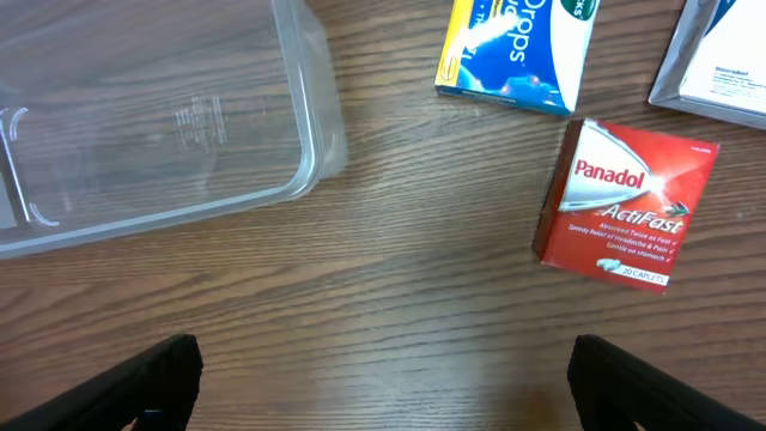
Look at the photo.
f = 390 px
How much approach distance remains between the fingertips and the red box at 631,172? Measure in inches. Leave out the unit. 5.2
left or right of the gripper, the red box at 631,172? right
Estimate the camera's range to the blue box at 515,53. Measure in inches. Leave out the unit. 8.6
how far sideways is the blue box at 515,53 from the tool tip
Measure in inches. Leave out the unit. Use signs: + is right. +3.0
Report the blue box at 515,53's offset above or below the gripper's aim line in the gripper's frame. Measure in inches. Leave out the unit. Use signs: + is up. +2.5
